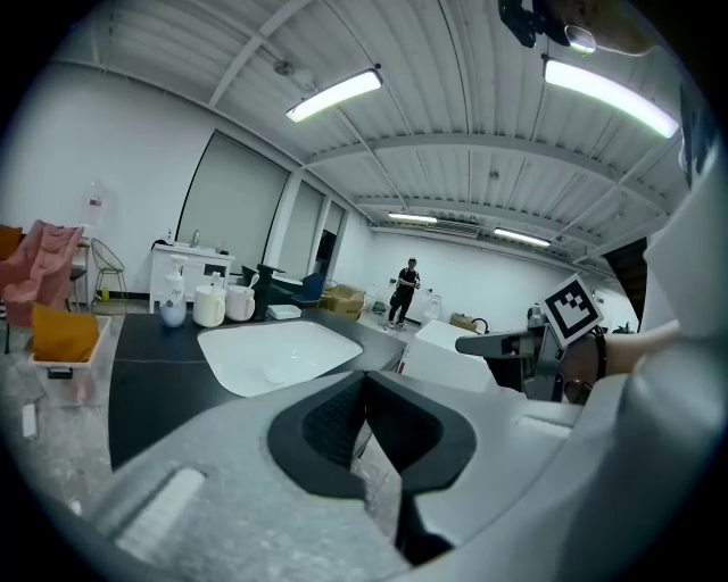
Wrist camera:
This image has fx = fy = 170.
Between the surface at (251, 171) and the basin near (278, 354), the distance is 333 centimetres.
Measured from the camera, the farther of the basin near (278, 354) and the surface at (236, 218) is the surface at (236, 218).
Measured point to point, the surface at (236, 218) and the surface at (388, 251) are 412 centimetres apart.
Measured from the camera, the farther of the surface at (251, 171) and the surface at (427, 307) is the surface at (427, 307).
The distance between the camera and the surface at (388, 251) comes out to 526 centimetres.
